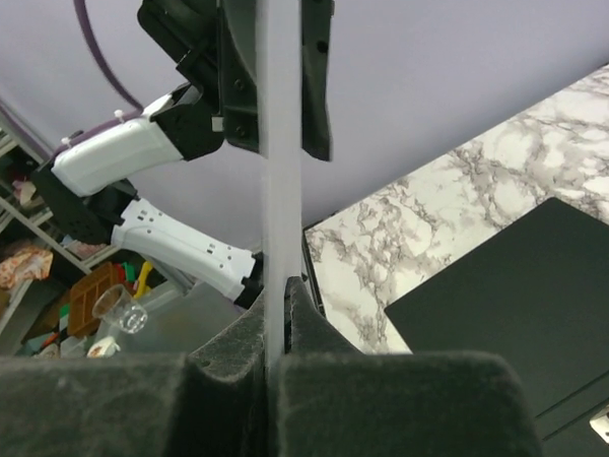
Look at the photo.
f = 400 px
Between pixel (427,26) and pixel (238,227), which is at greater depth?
pixel (238,227)
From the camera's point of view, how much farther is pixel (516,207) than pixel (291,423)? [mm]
584 millimeters
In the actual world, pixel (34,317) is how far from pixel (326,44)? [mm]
3066 millimeters
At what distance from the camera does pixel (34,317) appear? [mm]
2618 millimeters
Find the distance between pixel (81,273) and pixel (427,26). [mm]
2710 millimeters
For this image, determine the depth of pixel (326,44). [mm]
254 millimeters
